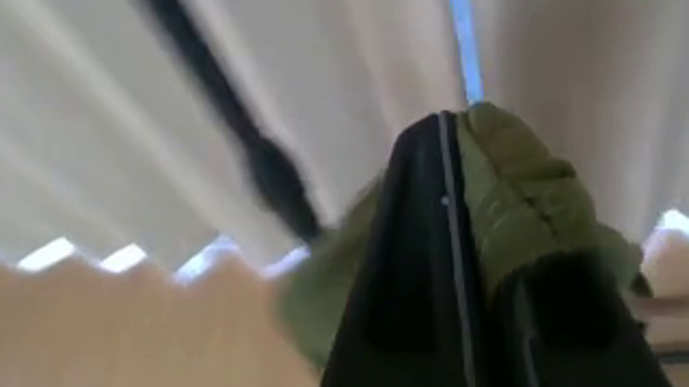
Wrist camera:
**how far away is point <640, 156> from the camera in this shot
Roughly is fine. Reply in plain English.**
Along the camera's viewing axis, point <640, 156> is 85 centimeters out.

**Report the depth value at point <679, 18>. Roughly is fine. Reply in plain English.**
The depth of point <679, 18> is 64 centimeters.

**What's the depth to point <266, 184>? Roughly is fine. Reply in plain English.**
The distance from the camera to point <266, 184> is 45 centimeters.

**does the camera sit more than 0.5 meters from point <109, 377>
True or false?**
True

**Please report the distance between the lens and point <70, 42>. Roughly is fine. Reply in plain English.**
Along the camera's viewing axis, point <70, 42> is 76 centimeters out.

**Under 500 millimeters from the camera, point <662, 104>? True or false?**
False

